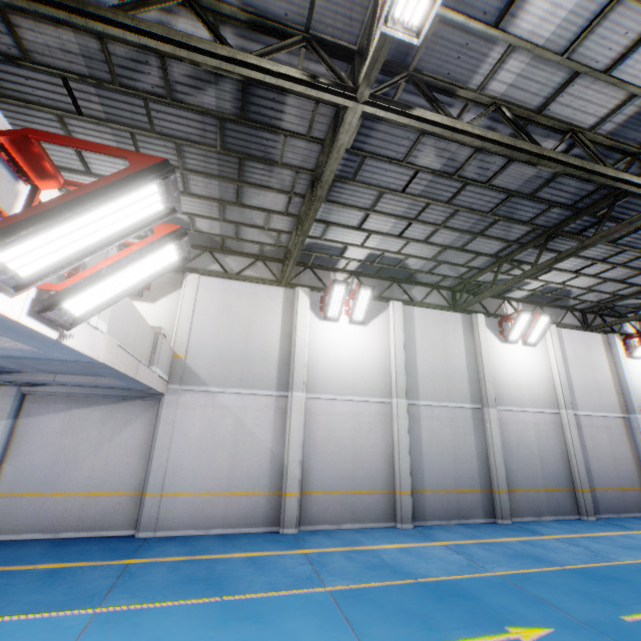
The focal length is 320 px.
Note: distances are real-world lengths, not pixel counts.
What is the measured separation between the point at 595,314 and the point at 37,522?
2265cm

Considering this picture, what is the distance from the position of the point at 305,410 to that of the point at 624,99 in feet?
35.4

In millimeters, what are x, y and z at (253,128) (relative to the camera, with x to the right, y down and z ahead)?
(-1465, -4219, 7051)

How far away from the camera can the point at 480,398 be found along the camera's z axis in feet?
42.7

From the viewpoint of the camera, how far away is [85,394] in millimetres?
9406

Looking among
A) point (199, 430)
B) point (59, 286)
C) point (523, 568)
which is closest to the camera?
point (59, 286)

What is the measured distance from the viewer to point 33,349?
13.7ft

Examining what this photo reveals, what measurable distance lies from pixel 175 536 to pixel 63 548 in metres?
2.54

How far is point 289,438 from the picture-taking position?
1034 centimetres

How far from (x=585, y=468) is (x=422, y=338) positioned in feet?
28.8

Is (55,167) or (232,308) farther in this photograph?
(232,308)

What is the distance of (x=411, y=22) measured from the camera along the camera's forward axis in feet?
12.8

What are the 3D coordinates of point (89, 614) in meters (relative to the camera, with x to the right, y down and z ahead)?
(-3.74, 4.77, 5.20)

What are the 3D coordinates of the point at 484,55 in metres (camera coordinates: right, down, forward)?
(2.82, -4.57, 5.53)

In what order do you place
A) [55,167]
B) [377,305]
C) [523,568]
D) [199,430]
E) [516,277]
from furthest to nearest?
[377,305], [516,277], [199,430], [523,568], [55,167]

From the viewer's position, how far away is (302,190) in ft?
29.0

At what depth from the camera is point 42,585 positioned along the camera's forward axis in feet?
19.8

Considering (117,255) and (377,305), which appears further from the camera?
(377,305)

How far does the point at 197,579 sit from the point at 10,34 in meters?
10.6

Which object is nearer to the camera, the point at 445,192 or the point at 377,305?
the point at 445,192

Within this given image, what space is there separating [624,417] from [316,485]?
1486 cm

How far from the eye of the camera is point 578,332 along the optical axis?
1564 cm

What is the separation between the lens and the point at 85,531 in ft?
28.3
